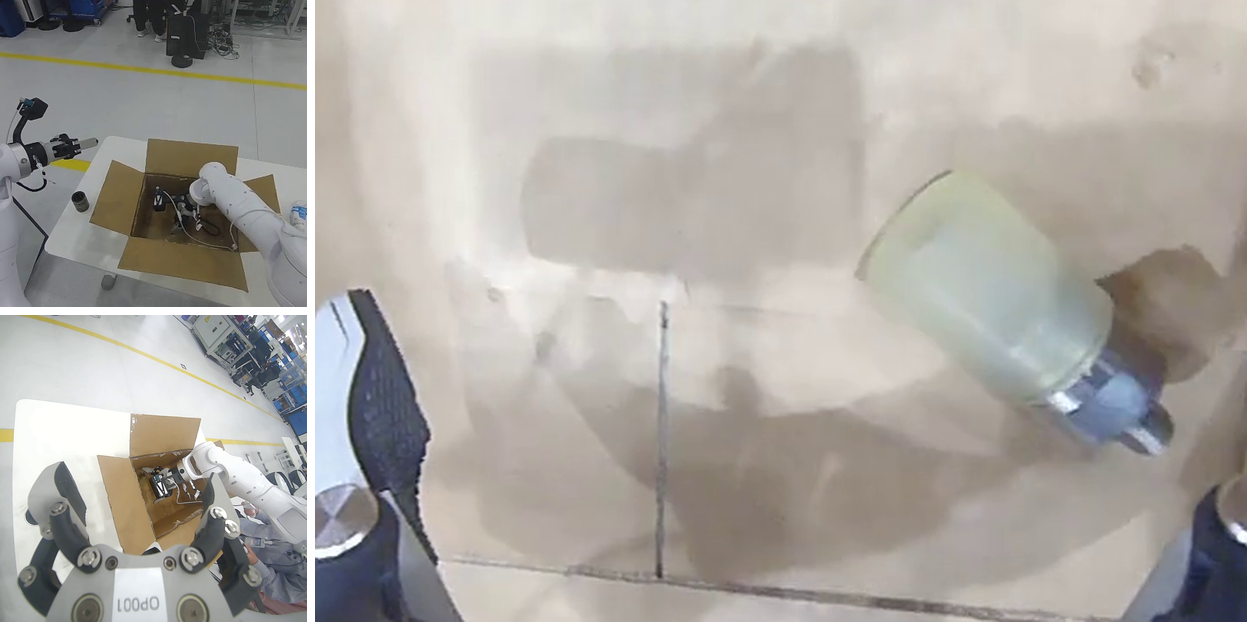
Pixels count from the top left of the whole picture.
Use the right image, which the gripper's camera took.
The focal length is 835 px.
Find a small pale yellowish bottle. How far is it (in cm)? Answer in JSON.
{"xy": [1004, 301], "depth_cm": 14.3}
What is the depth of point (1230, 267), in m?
0.14
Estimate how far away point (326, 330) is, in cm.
10.5
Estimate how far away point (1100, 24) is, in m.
0.14
